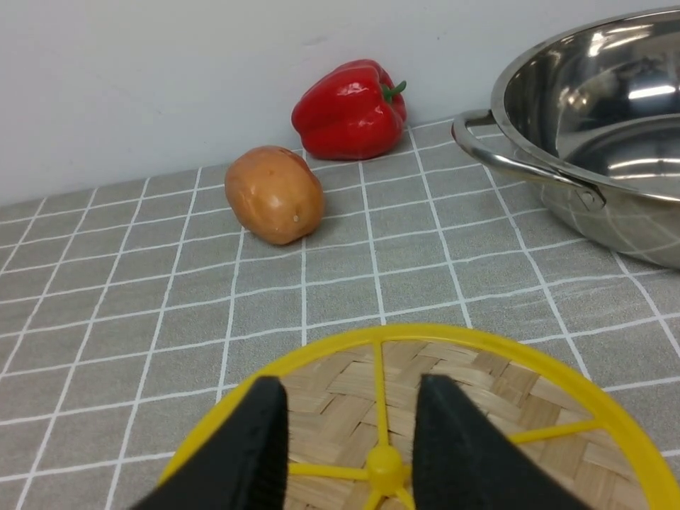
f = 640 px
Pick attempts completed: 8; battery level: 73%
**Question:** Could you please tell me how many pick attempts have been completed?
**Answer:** 8 pick attempts

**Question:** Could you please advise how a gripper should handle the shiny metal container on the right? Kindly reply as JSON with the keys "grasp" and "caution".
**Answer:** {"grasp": "Close the fingers around the loop handle on its side.", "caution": "Lift slowly and keep it level, as it may tilt when held from one side."}

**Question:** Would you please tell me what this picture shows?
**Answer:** A gripper's two dark fingers are over a yellow-rimmed woven round item on a grey tiled counter, with a potato-like brown object, a red bell pepper and a shiny metal container with a handle further back.

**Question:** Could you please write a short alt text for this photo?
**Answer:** A robot gripper's view of kitchen items on a grey tiled counter.

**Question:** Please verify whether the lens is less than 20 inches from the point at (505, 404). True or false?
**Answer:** true

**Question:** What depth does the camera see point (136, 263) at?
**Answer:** roughly 16.8 inches

